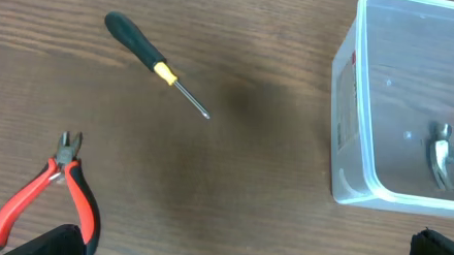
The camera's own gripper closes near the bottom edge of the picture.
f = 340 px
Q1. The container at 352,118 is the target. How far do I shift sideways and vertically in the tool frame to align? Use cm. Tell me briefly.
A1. It's 8.2 cm right and 3.8 cm down.

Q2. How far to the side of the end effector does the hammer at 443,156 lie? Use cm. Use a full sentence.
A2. Centering the tool tip on the hammer at 443,156 calls for a sideways translation of 20.1 cm right.

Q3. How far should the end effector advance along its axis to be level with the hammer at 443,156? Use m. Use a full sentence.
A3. To be level with the hammer at 443,156, the gripper must still advance 0.227 m.

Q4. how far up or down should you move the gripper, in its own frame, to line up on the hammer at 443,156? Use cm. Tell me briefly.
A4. Move 10.7 cm down.

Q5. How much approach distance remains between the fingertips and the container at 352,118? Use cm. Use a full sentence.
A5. The axial distance from the jaws to the container at 352,118 is 17.2 cm.

